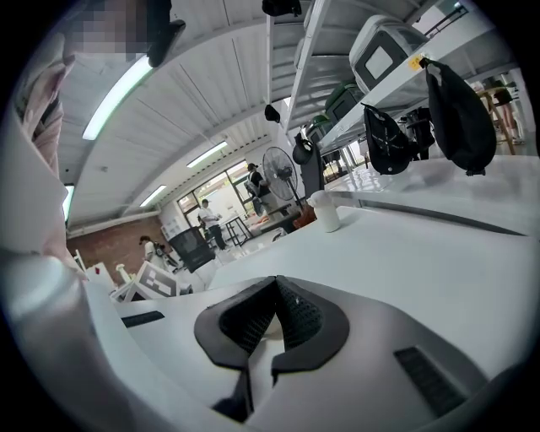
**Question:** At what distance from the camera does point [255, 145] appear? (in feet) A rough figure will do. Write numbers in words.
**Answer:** thirteen feet

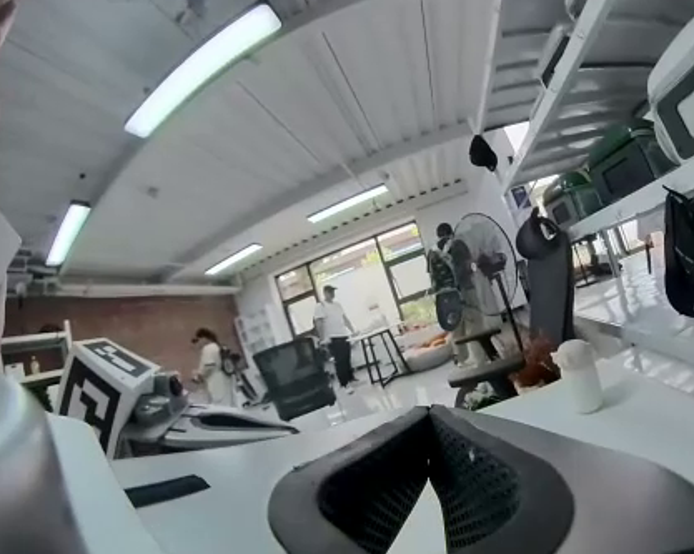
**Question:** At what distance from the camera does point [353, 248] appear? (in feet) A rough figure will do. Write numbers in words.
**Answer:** fifteen feet

